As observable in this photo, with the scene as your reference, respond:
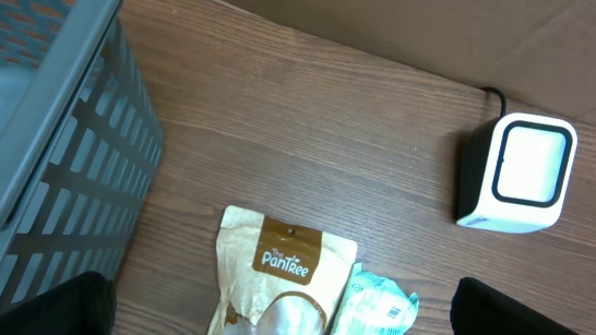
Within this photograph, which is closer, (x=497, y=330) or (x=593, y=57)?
(x=497, y=330)

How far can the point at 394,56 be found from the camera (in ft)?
1.531

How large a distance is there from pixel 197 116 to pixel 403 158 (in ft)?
0.842

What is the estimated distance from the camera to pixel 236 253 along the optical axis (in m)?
0.365

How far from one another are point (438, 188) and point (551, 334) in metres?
0.390

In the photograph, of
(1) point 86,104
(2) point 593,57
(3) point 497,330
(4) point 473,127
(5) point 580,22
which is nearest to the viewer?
(3) point 497,330

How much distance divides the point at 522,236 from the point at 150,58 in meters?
0.504

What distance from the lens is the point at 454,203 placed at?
43.5 cm

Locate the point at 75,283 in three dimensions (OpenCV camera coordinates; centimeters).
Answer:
(-5.3, 2.8, 8.1)

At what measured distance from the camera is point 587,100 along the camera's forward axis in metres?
0.439

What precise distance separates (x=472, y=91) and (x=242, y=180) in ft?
1.045

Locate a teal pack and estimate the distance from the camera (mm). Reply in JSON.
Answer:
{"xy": [373, 314], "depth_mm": 376}

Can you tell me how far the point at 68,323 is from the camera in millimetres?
76

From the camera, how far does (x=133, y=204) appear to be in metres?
0.340

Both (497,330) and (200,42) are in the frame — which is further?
(200,42)

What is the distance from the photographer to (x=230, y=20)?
458 millimetres

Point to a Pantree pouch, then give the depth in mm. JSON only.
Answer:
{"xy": [279, 276], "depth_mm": 361}

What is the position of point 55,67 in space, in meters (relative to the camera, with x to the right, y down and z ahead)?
(-0.106, -0.044, 0.148)

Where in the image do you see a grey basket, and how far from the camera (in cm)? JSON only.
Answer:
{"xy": [19, 112], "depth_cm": 14.3}

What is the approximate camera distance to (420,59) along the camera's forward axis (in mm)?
457
